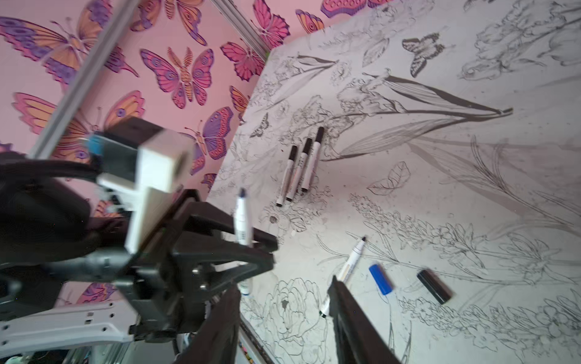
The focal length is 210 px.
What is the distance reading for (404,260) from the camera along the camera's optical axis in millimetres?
280

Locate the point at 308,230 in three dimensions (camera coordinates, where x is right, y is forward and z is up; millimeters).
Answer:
(32, 390, -85)

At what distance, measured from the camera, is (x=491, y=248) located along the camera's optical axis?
23.5 cm

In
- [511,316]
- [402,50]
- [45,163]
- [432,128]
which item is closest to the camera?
[45,163]

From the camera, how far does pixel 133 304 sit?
14.5cm

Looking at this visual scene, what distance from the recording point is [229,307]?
79 millimetres

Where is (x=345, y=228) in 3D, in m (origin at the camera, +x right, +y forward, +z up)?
(0.090, 0.345, -0.072)

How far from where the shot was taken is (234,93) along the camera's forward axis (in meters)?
0.75

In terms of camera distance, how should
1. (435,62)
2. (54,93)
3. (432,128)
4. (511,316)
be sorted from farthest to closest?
(54,93) → (435,62) → (432,128) → (511,316)

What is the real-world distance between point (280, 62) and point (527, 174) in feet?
2.08

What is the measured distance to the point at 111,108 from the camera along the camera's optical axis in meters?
0.53

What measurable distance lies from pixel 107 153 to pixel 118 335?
380 millimetres

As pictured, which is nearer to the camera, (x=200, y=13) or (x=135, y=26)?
(x=135, y=26)

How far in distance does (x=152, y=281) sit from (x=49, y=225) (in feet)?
0.28

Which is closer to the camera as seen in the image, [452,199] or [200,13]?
[452,199]

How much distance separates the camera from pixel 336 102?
455mm

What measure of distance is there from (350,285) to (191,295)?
8.78 inches

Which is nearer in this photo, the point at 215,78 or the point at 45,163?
the point at 45,163

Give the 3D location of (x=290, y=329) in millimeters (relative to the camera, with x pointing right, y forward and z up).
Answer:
(-1, 347, -227)

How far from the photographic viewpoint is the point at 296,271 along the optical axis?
37.5 cm

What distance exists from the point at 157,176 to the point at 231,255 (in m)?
0.08

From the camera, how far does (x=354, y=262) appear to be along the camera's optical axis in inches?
12.20

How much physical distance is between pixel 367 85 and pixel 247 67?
522 mm
